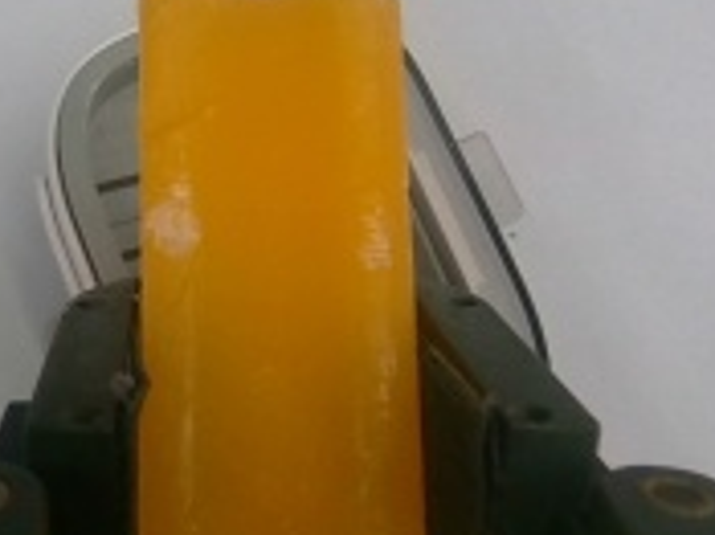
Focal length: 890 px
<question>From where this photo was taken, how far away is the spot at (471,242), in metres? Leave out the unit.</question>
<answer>0.183</answer>
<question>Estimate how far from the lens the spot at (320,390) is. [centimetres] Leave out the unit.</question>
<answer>8.6</answer>
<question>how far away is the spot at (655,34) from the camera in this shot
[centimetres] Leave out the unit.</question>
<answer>29.1</answer>
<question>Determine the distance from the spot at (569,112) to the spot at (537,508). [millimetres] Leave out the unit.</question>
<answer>214</answer>
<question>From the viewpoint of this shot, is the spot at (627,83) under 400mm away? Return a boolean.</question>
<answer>true</answer>
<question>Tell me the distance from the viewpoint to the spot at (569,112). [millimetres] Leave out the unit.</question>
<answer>277</answer>
